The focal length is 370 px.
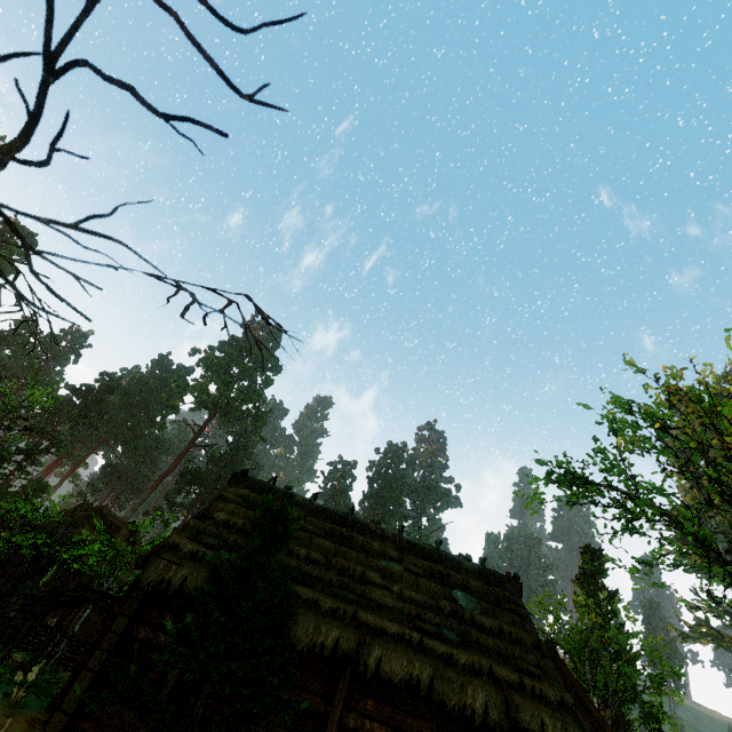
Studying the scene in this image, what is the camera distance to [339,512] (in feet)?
50.5

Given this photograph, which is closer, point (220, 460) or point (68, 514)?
point (68, 514)

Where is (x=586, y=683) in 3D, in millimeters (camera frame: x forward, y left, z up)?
(27156, -16336, -23550)

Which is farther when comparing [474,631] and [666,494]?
[666,494]

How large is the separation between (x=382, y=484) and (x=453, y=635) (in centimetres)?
6378

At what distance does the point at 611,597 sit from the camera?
1550 inches

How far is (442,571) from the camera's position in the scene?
45.4ft

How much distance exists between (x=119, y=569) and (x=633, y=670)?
103 ft

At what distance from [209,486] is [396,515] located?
34.3 meters

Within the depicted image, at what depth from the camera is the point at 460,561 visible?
15211 mm

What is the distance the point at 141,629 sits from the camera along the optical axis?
928 centimetres

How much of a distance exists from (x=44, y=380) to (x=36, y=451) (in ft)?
116

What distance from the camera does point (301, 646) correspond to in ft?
30.6

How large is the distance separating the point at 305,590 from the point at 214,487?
6198cm

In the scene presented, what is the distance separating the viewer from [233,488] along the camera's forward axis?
14.7 metres

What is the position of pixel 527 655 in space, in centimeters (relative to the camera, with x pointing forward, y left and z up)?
(1105, -489, -876)

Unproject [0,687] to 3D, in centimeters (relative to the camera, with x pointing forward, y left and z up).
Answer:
(906, 905, -797)

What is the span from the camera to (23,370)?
58406 millimetres

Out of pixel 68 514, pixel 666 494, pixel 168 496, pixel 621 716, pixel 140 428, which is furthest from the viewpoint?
pixel 140 428

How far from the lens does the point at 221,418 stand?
63.5 m

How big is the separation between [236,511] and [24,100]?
14328 mm

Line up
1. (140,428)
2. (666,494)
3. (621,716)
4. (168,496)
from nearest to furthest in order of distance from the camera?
(621,716)
(666,494)
(168,496)
(140,428)

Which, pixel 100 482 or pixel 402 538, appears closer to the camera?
pixel 402 538
